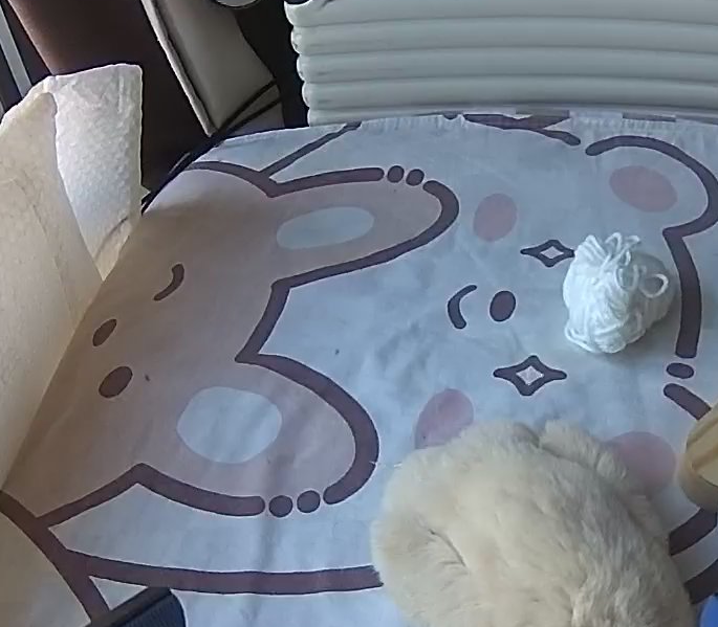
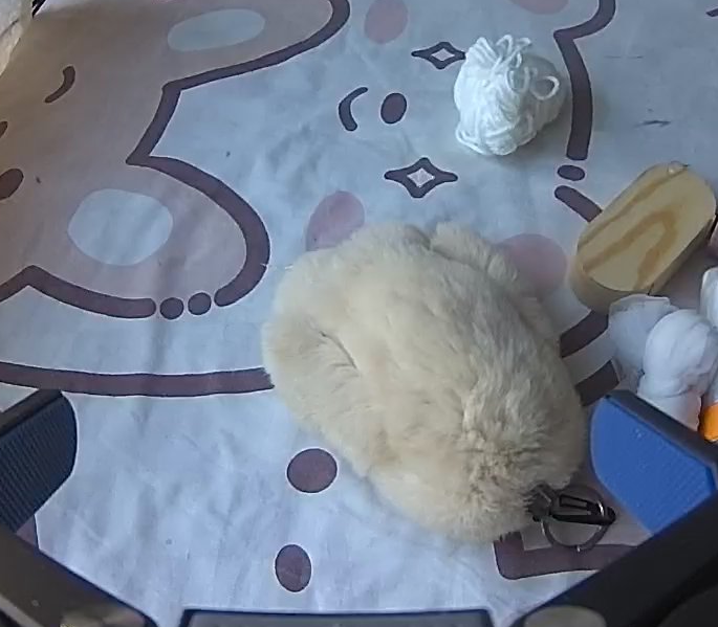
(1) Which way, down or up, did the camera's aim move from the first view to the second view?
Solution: down
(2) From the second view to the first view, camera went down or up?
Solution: up
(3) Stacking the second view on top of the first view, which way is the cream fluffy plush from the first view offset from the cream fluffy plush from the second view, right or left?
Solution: right
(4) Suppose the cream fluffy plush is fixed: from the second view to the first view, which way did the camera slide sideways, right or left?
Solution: left
